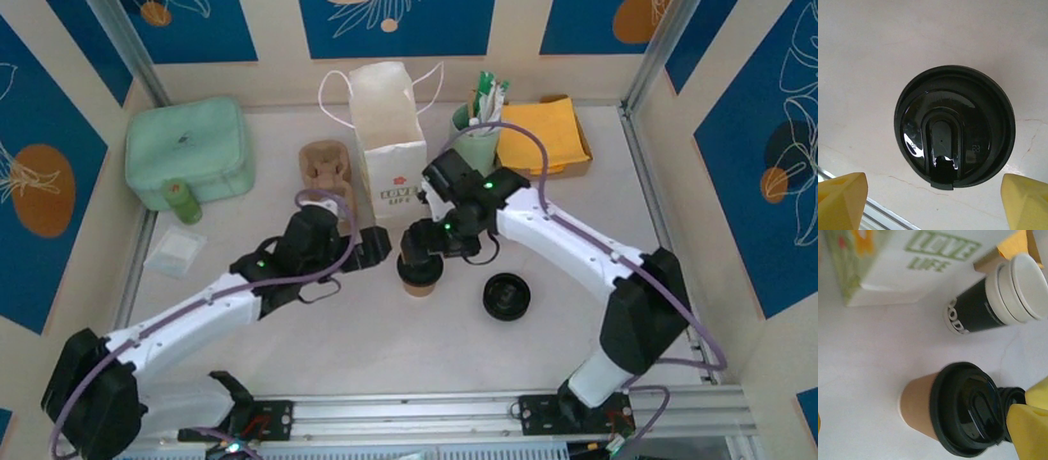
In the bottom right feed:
I need the approach-axis distance from the fingertips to the takeout coffee located at (919, 407). Estimated 7.9 cm.
Which way is the takeout coffee located at (919, 407) from the fingertips, left or right, and how far? That's 0.8 cm to the right.
